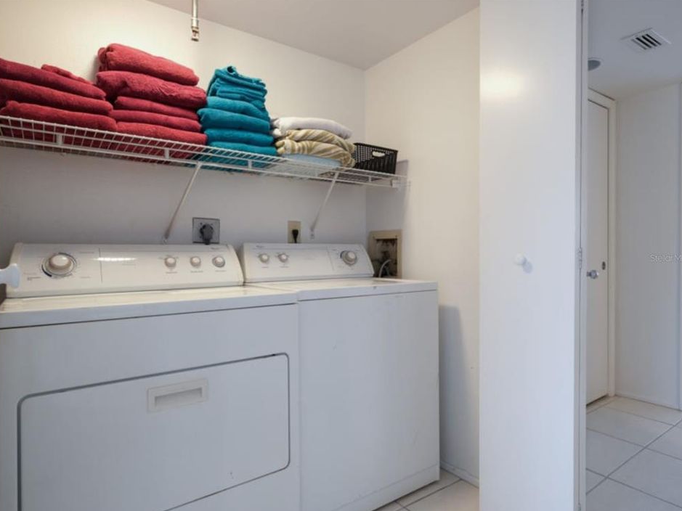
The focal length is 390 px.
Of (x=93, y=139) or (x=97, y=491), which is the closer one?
(x=97, y=491)

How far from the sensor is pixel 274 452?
131 cm

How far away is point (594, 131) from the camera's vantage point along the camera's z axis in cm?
207

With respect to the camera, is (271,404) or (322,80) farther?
(322,80)

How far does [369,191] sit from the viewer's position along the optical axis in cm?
239

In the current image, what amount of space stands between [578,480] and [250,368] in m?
1.09

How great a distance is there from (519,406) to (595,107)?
1.71 meters

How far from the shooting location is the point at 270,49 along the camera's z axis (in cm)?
205

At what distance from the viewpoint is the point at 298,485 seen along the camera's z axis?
1365mm

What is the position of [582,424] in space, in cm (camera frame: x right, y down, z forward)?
(76, 53, 123)

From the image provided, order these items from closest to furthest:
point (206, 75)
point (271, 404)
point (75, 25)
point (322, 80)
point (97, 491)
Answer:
1. point (97, 491)
2. point (271, 404)
3. point (75, 25)
4. point (206, 75)
5. point (322, 80)

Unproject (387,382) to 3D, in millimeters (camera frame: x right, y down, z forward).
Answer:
(195, 532, 1632)

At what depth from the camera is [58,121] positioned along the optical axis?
1237 mm

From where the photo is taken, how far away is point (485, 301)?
4.81 ft

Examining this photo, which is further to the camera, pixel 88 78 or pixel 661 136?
pixel 661 136

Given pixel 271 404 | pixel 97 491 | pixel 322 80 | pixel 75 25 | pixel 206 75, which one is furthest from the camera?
pixel 322 80

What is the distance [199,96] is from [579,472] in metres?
1.86

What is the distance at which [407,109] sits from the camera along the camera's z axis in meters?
2.13

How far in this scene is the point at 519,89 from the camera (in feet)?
4.43

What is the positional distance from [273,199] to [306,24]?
861 millimetres

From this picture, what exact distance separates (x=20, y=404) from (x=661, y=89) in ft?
10.3

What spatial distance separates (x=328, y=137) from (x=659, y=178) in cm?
192

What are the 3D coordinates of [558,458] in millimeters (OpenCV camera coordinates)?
(690, 645, 1232)
